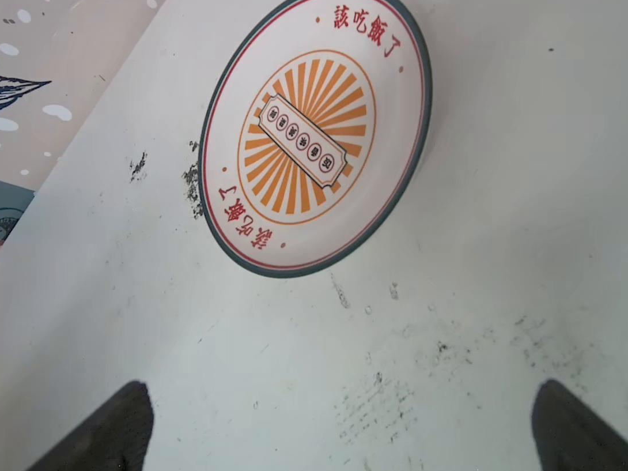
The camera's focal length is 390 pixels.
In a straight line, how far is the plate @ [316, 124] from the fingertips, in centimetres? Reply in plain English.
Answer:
The plate @ [316, 124] lies roughly 17.8 centimetres from the fingertips.
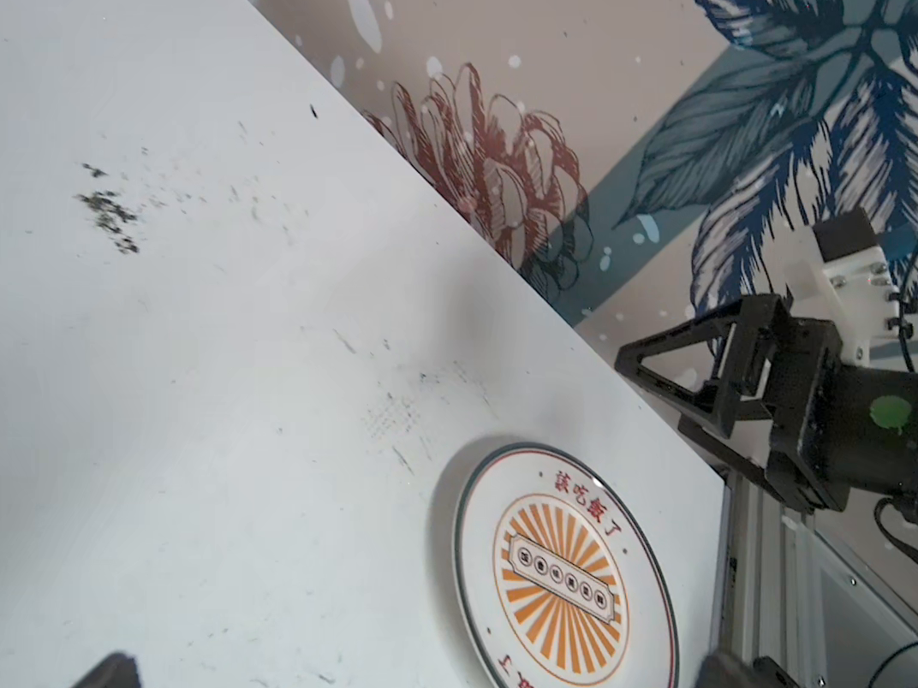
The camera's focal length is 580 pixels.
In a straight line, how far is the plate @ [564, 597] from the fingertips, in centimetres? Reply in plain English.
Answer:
The plate @ [564, 597] lies roughly 31.0 centimetres from the fingertips.
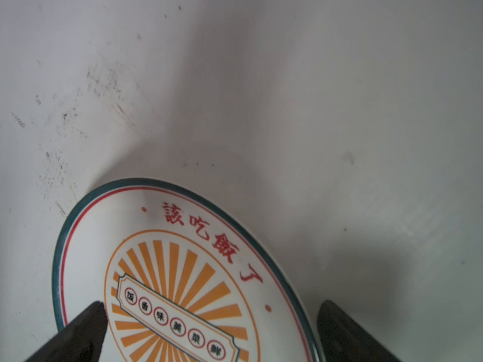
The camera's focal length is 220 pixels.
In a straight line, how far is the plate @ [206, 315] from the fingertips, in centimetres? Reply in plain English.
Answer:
The plate @ [206, 315] lies roughly 2.9 centimetres from the fingertips.
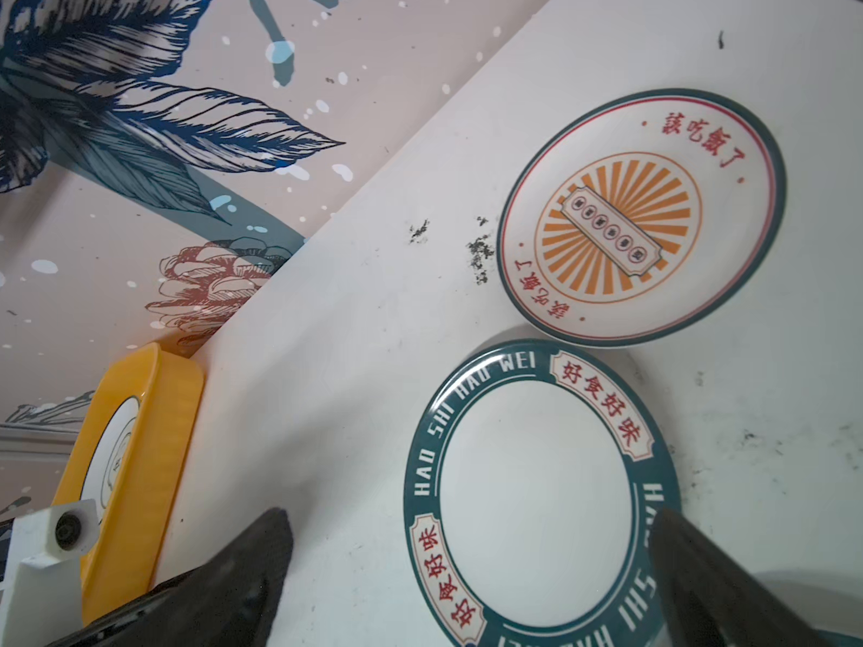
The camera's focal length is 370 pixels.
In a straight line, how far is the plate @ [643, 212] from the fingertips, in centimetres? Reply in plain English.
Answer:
The plate @ [643, 212] lies roughly 22.6 centimetres from the fingertips.
